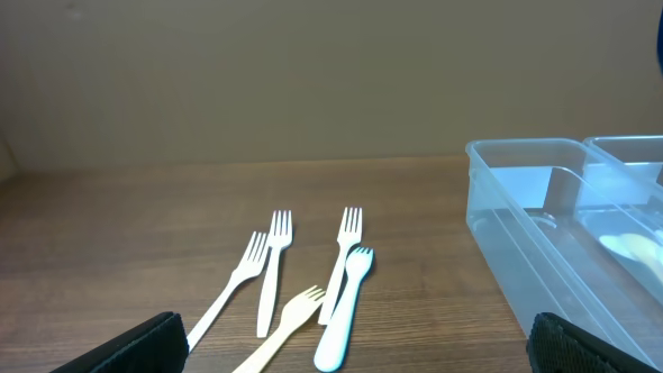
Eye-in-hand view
The white plastic fork near 351,228 within 16 cm of the fingers' ends? Answer yes or no.
no
